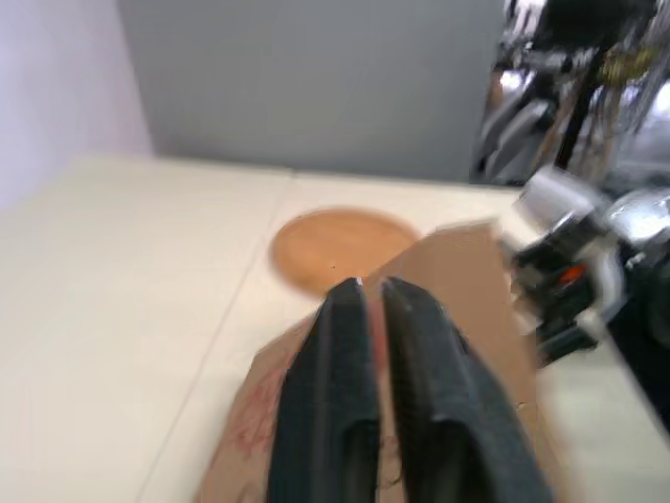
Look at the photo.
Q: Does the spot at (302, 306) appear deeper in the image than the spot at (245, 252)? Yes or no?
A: no
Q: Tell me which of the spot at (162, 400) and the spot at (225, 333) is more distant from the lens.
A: the spot at (225, 333)
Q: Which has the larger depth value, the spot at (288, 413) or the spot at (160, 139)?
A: the spot at (160, 139)
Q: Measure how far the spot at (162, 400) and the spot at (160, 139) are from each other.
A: 0.681 m
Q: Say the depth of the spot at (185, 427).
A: 0.344 m
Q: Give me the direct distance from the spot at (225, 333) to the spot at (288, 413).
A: 0.395 m
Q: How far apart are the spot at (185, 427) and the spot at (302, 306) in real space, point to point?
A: 0.181 m
